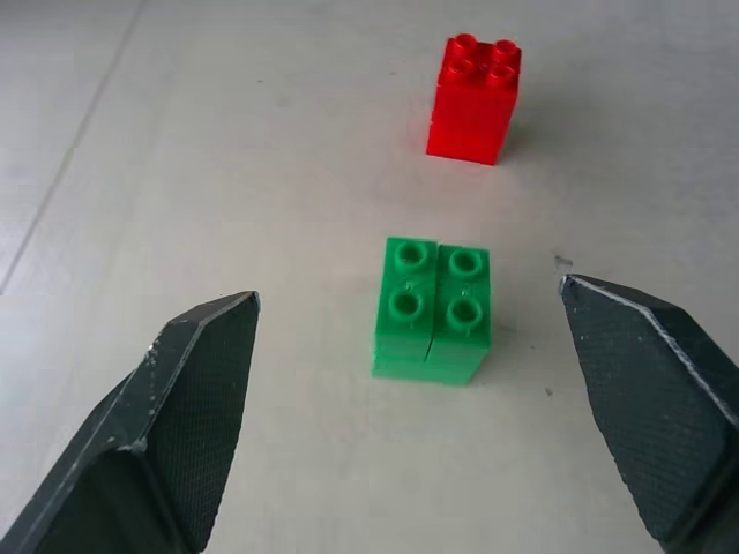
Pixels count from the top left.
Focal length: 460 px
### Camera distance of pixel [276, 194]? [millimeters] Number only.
194

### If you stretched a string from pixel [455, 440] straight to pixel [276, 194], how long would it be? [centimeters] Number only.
12.1

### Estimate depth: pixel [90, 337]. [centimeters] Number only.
16.6

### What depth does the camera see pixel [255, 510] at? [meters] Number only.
0.135

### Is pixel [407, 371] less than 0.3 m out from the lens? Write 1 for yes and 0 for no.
1

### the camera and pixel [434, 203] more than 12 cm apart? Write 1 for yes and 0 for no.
1

